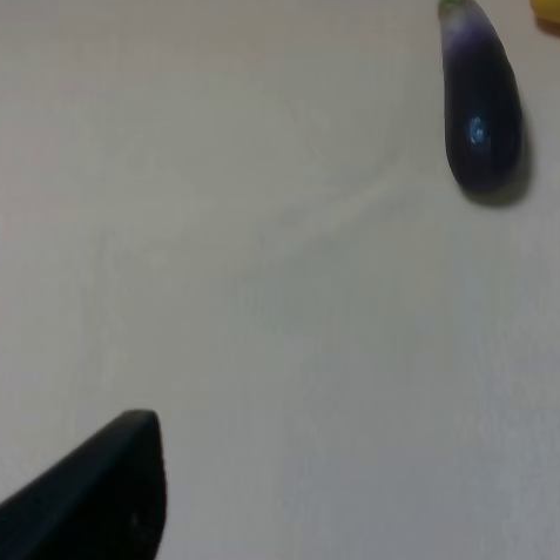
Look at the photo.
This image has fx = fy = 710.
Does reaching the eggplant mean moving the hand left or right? right
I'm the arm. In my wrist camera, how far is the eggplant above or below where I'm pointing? up: 0.7 inches
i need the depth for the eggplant 13.8 inches
